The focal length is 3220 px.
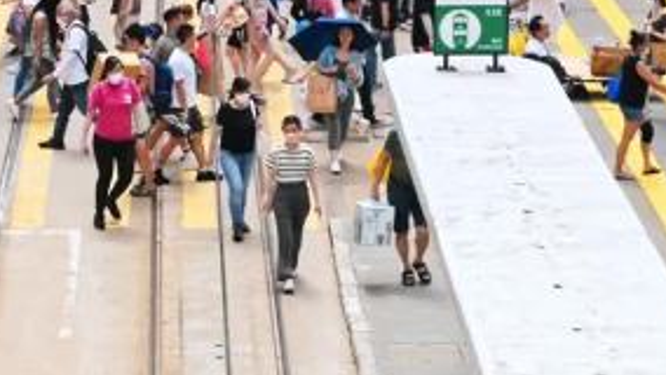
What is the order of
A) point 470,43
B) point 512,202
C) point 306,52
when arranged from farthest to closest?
point 306,52 > point 470,43 > point 512,202

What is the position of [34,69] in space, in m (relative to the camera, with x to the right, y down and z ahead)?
(-3.00, -1.19, 32.25)

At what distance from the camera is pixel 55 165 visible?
30.7m

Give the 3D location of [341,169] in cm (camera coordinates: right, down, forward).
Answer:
(8, -17, 3040)

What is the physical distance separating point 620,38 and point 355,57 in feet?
22.0

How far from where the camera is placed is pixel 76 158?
3097cm

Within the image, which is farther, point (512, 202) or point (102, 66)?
point (102, 66)

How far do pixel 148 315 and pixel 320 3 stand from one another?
7168 mm

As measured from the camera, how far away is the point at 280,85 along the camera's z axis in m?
34.2

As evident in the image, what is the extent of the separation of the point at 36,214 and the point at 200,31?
4.02m

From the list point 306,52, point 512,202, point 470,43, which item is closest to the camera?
point 512,202

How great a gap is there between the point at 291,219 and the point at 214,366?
1.91 meters

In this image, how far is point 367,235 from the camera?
87.5 ft

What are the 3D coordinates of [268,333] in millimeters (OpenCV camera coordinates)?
(-509, 1155, 25454)

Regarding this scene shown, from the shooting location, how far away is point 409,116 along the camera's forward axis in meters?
23.4

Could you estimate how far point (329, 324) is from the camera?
84.4 feet

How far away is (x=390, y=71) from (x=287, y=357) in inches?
92.1

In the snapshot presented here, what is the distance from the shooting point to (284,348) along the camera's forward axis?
25.1 meters

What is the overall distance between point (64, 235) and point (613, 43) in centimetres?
1002

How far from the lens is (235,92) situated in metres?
27.2

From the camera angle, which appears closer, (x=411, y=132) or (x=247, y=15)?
(x=411, y=132)

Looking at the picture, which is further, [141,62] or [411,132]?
[141,62]

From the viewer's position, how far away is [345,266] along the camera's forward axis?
89.7 ft
